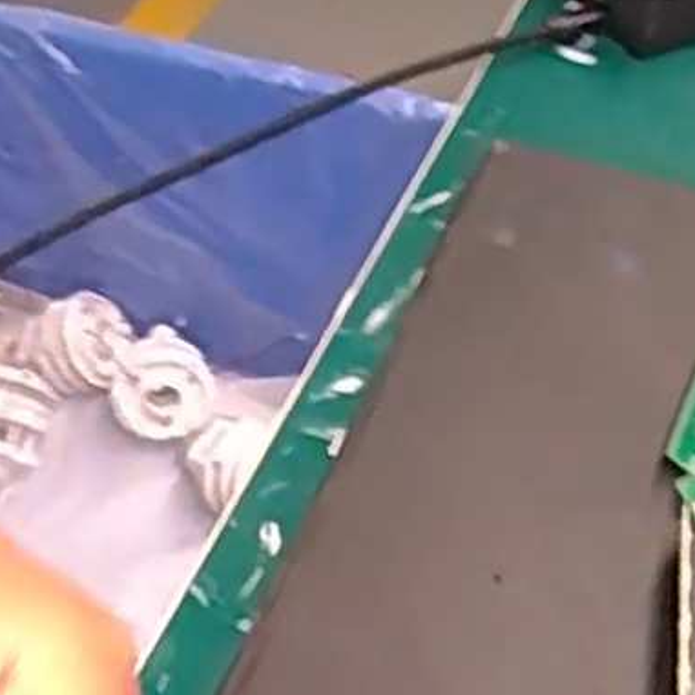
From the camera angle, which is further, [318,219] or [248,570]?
[318,219]

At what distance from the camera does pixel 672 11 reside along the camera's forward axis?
0.51 m

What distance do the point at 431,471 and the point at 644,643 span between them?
0.251 ft

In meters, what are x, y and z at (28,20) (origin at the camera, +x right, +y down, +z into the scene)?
(-0.199, -0.205, 0.832)

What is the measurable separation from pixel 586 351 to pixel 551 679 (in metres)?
0.11

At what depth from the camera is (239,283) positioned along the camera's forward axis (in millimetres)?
915

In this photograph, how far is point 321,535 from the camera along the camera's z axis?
359 mm

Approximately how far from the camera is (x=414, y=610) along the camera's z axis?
1.129 feet

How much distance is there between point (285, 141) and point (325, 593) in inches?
20.95

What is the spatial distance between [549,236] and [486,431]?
0.287 feet

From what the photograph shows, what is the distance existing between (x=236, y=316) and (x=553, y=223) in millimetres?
529

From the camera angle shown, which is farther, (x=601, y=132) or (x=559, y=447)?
(x=601, y=132)

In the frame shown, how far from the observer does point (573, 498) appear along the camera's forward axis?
36.3 centimetres

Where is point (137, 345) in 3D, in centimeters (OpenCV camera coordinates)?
(-15.4, -0.2, 98.7)

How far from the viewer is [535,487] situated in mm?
365

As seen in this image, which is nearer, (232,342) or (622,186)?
(622,186)

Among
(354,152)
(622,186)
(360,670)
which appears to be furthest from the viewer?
(354,152)

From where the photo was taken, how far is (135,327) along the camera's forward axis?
1.00 meters

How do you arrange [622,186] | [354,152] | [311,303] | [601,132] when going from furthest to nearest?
1. [311,303]
2. [354,152]
3. [601,132]
4. [622,186]

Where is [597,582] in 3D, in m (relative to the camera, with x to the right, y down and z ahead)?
(0.066, 0.062, 0.345)

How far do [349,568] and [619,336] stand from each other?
11.4 centimetres

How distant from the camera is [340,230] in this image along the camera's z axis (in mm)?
872

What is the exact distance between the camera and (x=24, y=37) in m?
0.84
